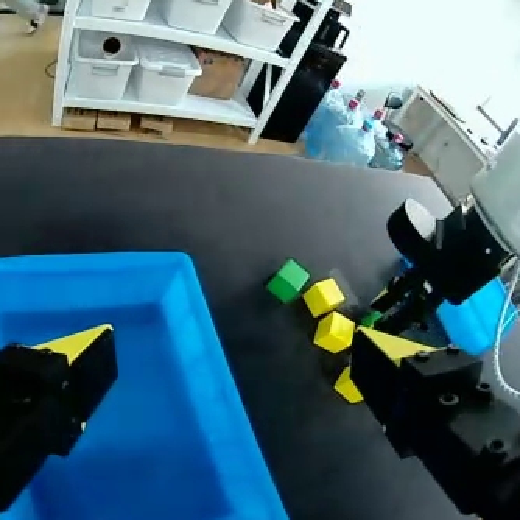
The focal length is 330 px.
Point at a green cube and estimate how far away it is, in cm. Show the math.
Pixel: (291, 276)
Opposite edges: (275, 296), (301, 267)
Size in the image = sqrt((301 - 275)^2 + (296 - 267)^2) = 39 px
True size: about 4.2 cm
Distance = focal length * true size / size in the image = 330 * 4.2 / 39 = 35.5 cm
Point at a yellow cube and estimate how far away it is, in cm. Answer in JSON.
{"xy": [333, 333], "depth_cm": 30.7}
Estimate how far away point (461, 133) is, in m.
2.108
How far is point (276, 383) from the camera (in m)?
0.280
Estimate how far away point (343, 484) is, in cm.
22.2
